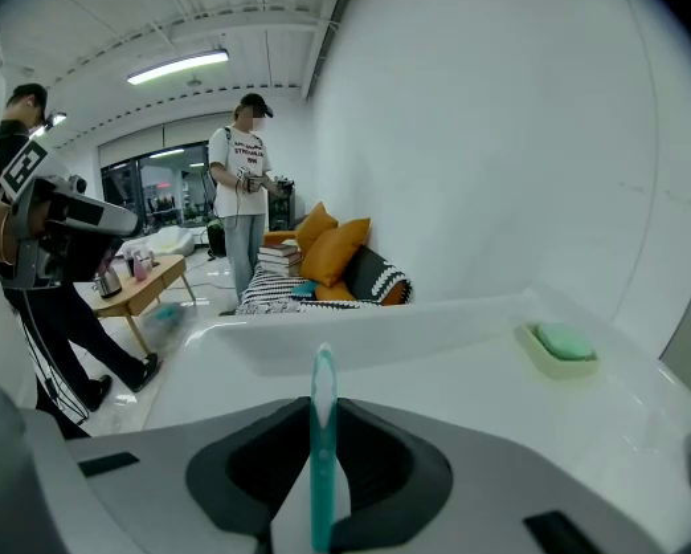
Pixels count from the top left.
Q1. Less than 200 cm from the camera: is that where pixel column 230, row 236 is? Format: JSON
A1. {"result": true}

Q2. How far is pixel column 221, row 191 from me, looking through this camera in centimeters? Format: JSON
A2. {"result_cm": 117.4}

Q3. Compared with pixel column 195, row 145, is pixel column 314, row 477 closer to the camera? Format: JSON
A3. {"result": true}

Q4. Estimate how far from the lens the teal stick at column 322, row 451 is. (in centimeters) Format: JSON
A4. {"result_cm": 8.7}

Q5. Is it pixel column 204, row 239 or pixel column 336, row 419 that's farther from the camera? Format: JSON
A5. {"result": "pixel column 204, row 239"}

